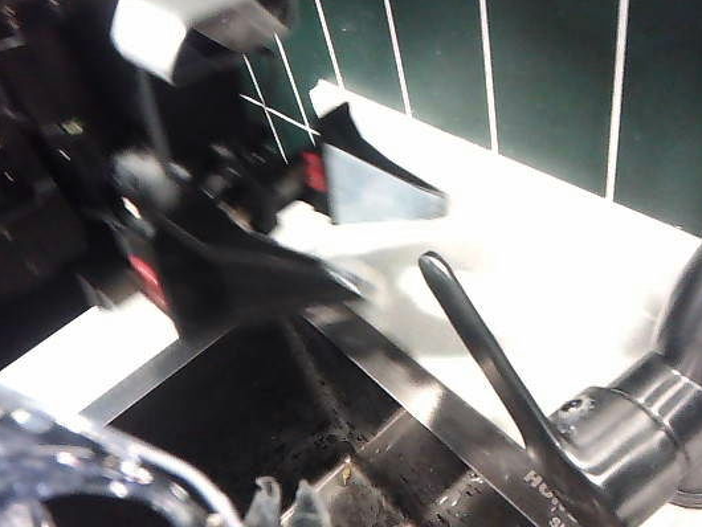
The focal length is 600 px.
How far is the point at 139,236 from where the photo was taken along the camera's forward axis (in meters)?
0.25

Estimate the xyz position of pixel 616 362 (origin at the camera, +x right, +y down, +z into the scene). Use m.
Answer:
(0.138, 0.051, 0.316)

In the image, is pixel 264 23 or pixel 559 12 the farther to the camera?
pixel 559 12

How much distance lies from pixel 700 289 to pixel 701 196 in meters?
0.11

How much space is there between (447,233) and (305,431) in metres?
0.20

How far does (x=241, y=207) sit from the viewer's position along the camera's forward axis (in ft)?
0.95

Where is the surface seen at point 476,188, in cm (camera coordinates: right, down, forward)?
(8.1, -4.9, 39.3)

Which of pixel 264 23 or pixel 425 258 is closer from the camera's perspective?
pixel 425 258

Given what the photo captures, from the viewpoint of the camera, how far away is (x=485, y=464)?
29.1cm

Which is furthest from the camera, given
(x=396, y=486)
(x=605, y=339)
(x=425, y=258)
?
(x=396, y=486)

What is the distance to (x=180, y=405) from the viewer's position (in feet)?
1.31

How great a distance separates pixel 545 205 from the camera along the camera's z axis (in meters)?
0.35

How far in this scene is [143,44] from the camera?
0.23 meters

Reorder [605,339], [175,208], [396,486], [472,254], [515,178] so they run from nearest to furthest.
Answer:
[175,208], [605,339], [515,178], [472,254], [396,486]

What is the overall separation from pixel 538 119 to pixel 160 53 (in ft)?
0.65

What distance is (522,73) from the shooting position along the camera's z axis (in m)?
0.31

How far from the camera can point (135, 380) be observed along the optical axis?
1.255 ft

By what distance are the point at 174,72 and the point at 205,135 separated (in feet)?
0.17

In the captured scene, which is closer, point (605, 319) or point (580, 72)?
point (580, 72)

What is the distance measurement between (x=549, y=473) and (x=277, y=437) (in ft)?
0.98

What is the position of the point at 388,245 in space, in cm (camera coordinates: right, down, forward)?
(2.6, -1.2, 42.1)

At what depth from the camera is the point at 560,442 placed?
199 millimetres

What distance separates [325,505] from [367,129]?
1.030 feet
